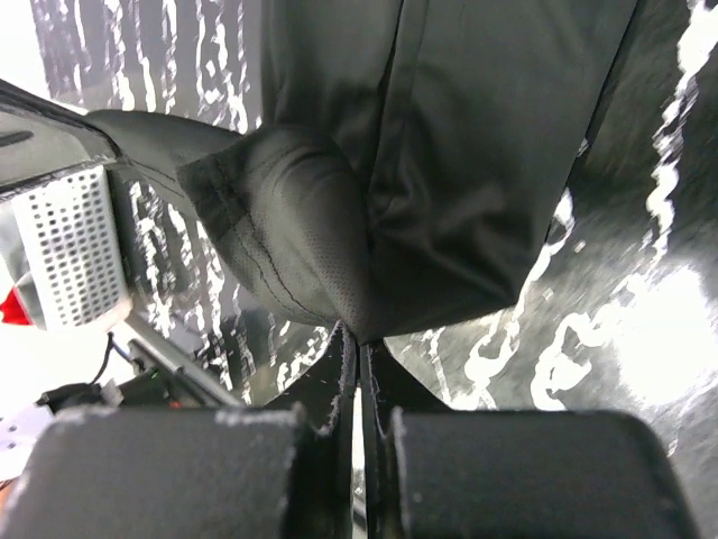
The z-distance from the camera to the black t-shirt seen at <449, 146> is 230 millimetres.
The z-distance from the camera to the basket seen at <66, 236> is 503 millimetres.
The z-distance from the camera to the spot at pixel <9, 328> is 704 millimetres.
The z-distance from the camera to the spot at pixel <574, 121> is 190 millimetres.
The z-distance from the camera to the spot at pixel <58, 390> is 504 millimetres.
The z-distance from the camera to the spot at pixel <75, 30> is 484 millimetres.
